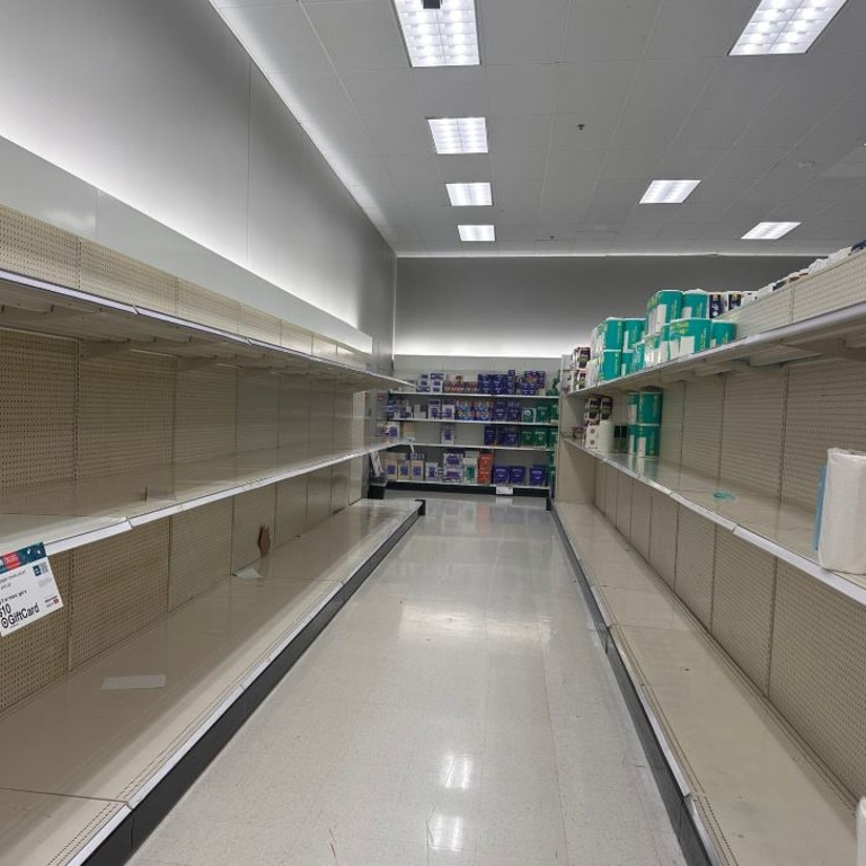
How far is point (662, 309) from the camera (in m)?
3.877
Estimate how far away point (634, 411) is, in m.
5.543
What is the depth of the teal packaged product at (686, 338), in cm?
338.9
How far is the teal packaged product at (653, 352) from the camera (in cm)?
409.0
